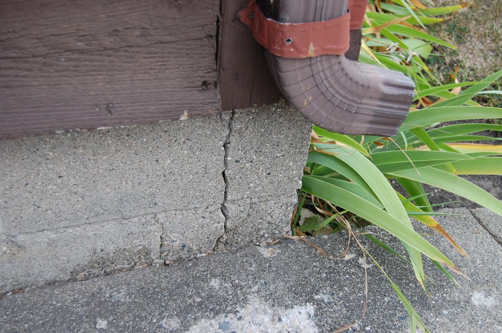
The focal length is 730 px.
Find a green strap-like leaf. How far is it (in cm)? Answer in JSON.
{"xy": [372, 215], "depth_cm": 104.6}
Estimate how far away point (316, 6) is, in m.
0.84
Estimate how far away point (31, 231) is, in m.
1.01
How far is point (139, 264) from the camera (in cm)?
110.0
